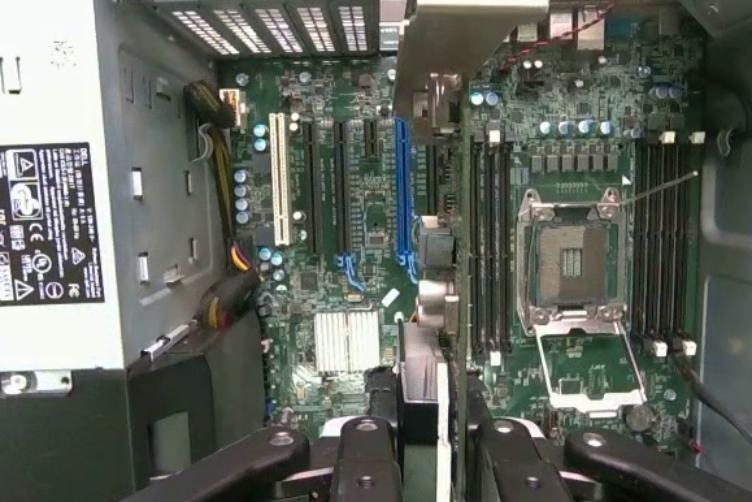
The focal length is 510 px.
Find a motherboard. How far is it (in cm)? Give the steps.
Location: (585, 141)
Endpoints: (238, 234), (696, 234)
Size in the image = 696 − 238 = 458 px
Physical size ≈ 31.7 cm
Distance from the camera = focal length × physical size ÷ size in the image = 510 × 31.7 ÷ 458 = 35.3 cm
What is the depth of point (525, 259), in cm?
35.3
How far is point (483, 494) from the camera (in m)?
0.097
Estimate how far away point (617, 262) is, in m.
0.355
